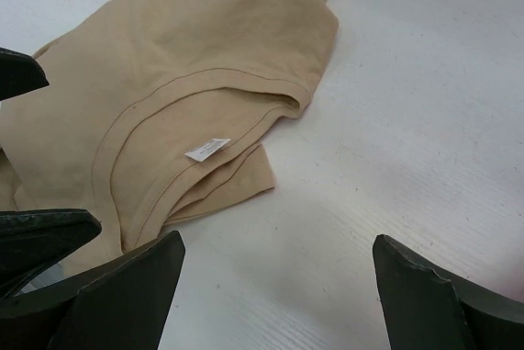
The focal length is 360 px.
Question: which way to nudge the arm for the white care label, left or right
Return JSON.
Answer: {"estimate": "left"}

Question: How far should I advance the hand so its fingertips are level with the white care label (centimetres)? Return JSON.
Answer: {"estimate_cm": 14.4}

